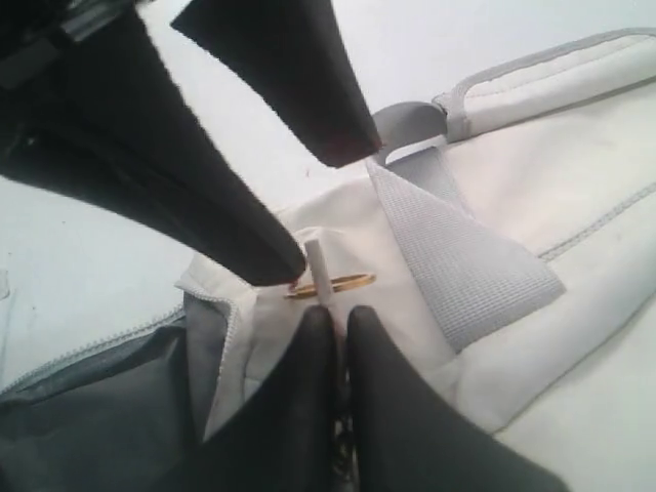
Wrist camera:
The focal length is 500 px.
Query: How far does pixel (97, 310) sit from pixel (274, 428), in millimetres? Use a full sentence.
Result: The distance of pixel (274, 428) from pixel (97, 310) is about 256 millimetres.
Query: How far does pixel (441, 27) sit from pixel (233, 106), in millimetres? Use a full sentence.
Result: The distance of pixel (233, 106) from pixel (441, 27) is about 152 millimetres.
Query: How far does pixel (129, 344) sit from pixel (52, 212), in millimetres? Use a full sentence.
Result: The distance of pixel (52, 212) from pixel (129, 344) is about 110 millimetres.
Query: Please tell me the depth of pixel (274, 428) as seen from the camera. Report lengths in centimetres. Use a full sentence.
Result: From the lens, pixel (274, 428) is about 7.1 centimetres away.
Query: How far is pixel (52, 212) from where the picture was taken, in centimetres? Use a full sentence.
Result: The range from the camera to pixel (52, 212) is 32.7 centimetres.
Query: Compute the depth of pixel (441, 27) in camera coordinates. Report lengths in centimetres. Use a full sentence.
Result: The distance between the lens and pixel (441, 27) is 34.7 centimetres.
